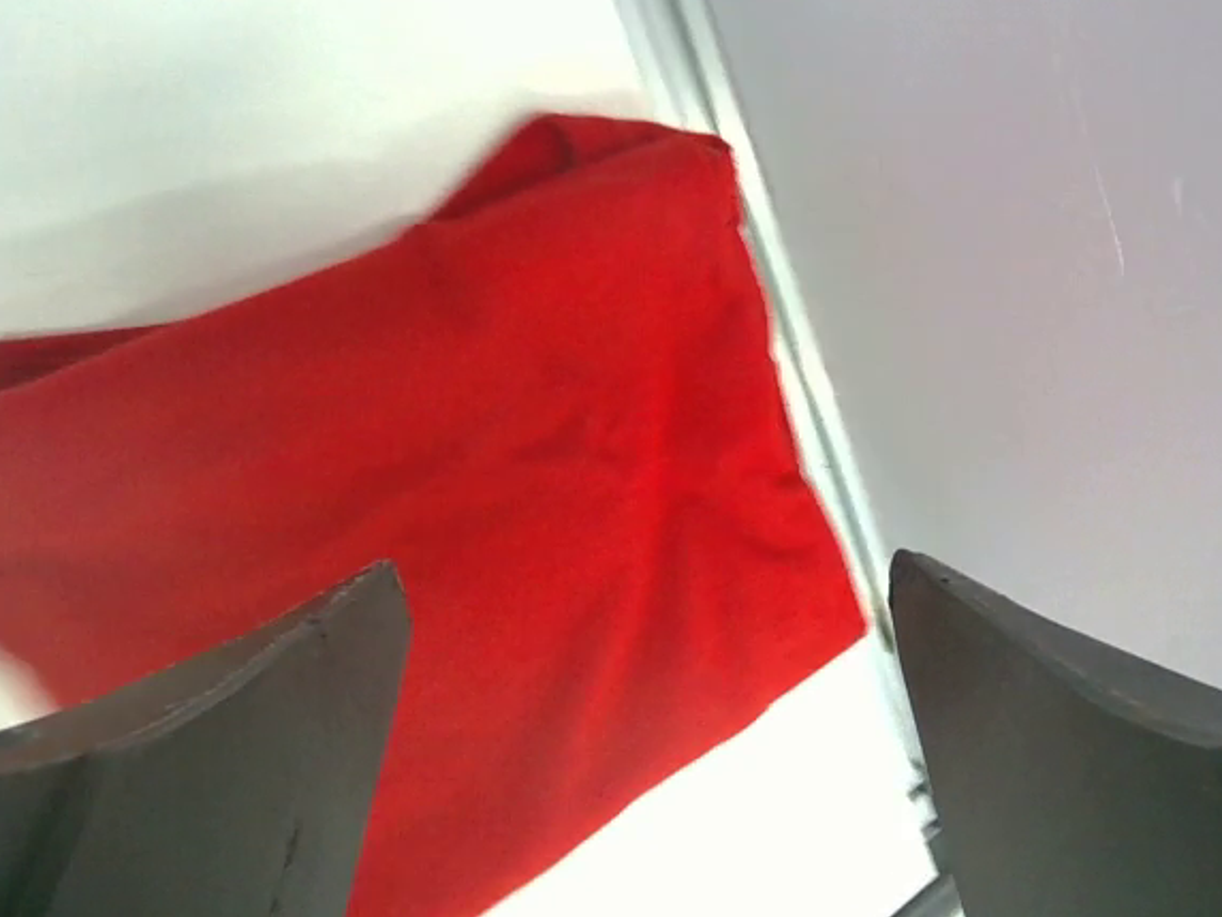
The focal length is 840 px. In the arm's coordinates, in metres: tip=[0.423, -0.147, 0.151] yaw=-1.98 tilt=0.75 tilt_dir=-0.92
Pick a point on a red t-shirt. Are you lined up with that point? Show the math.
Red t-shirt: pixel (462, 507)
Where the gripper would land if it went straight down: (469, 425)
Gap right in the picture ≈ -0.004 m
Gap up in the picture ≈ -0.029 m
Picture right, in the arm's axes = (cos(yaw), sin(yaw)) = (cos(-1.98), sin(-1.98)) = (-0.398, -0.917)
Picture up, in the arm's axes = (-sin(yaw), cos(yaw)) = (0.917, -0.398)
Move = gap right × picture right + gap up × picture up = -0.004 × (-0.398, -0.917) + (-0.029) × (0.917, -0.398) = (-0.025, 0.015) m
New position = tip + move = (0.423, -0.147) + (-0.025, 0.015) = (0.398, -0.132) m
Distance to move = √((-0.025)² + 0.015²) = 0.029 m
Lined up (within 0.02 m)? 0.029 ≥ 0.02, so no
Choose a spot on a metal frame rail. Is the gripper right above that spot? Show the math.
Metal frame rail: pixel (686, 101)
Where the gripper would land if it went straight down: (469, 425)
Gap right in the picture ≈ 0.091 m
Gap up in the picture ≈ 0.110 m
Picture right, in the arm's axes = (cos(yaw), sin(yaw)) = (cos(-1.98), sin(-1.98)) = (-0.398, -0.917)
Picture up, in the arm's axes = (-sin(yaw), cos(yaw)) = (0.917, -0.398)
Move = gap right × picture right + gap up × picture up = 0.091 × (-0.398, -0.917) + 0.110 × (0.917, -0.398) = (0.065, -0.127) m
New position = tip + move = (0.423, -0.147) + (0.065, -0.127) = (0.488, -0.274) m
Distance to move = √(0.065² + (-0.127)²) = 0.143 m
Lined up (within 0.02 m)? 0.143 ≥ 0.02, so no
